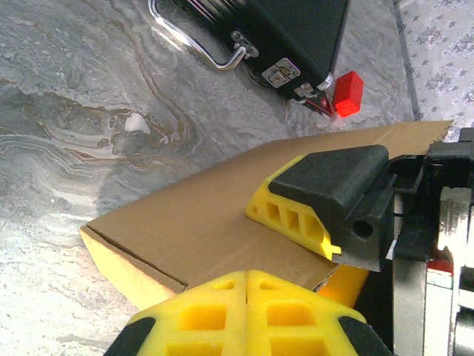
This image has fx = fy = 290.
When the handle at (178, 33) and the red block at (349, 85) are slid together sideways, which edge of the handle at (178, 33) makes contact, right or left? right
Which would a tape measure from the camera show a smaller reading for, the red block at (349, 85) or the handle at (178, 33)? the handle
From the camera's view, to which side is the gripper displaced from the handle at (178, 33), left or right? right
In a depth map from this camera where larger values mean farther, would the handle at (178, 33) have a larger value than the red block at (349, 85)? no
